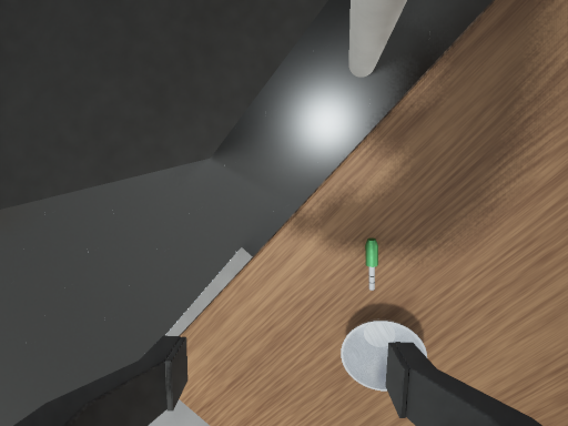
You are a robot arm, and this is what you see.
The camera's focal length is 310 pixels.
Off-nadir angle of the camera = 19 degrees
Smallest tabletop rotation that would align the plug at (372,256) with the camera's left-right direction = 86 degrees
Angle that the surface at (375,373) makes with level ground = 59 degrees
